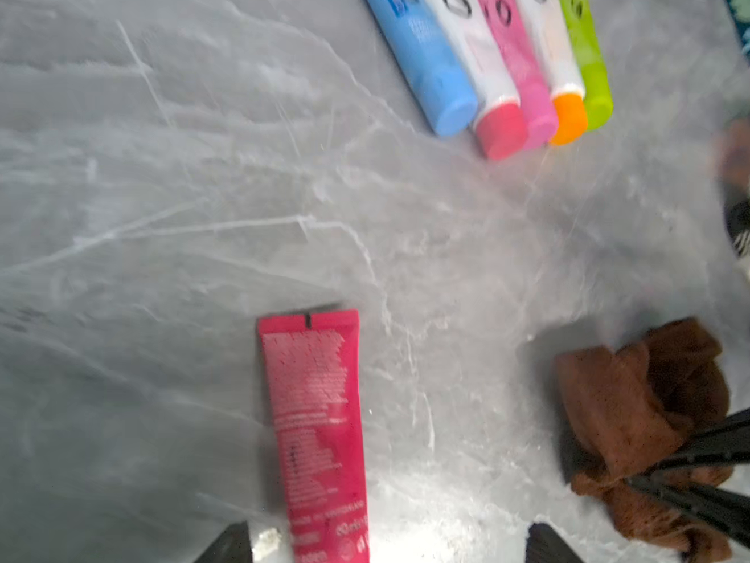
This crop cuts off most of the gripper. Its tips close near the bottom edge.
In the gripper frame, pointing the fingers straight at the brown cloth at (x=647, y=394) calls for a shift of 13 cm to the right and 3 cm down.
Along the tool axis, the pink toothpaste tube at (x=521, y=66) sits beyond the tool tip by 23 cm.
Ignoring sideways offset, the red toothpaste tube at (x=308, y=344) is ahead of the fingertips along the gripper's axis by 8 cm.
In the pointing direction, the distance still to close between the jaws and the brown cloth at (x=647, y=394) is 10 cm.
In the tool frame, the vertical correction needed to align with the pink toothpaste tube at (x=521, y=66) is 12 cm up.
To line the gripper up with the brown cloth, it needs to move 13 cm to the right.
